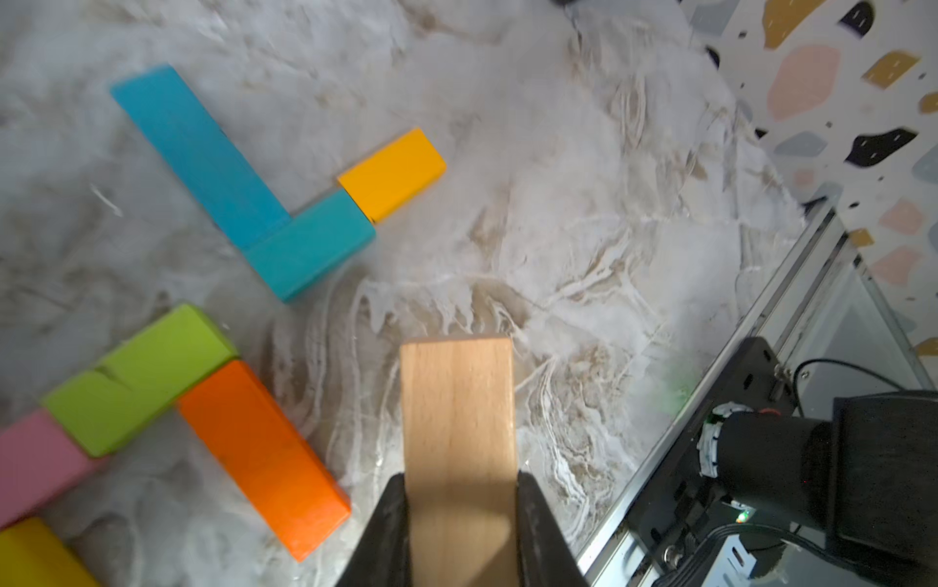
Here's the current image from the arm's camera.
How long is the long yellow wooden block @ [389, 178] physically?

The true length of the long yellow wooden block @ [389, 178], not its pixel size, is 5.9 cm.

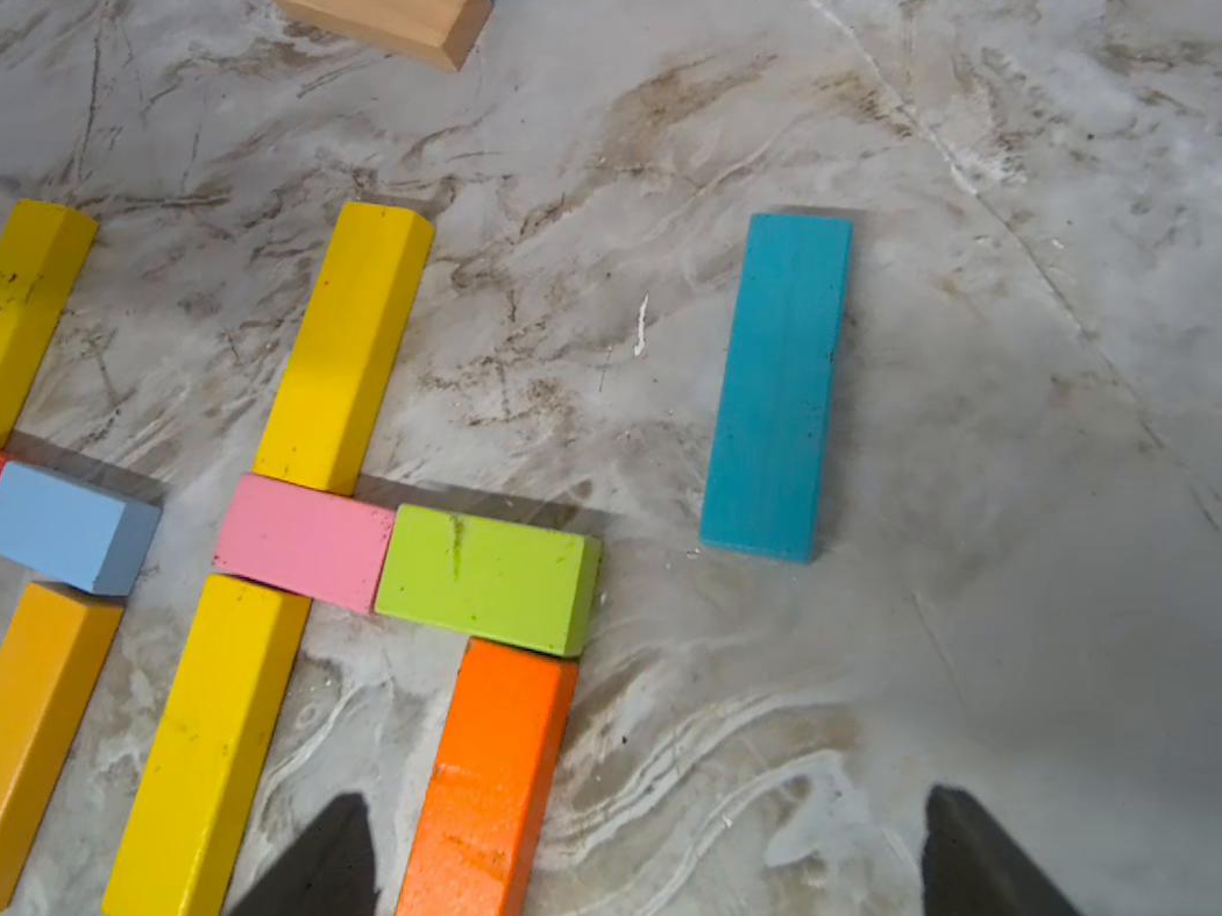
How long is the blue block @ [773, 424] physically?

The true length of the blue block @ [773, 424], not its pixel size, is 8.8 cm.

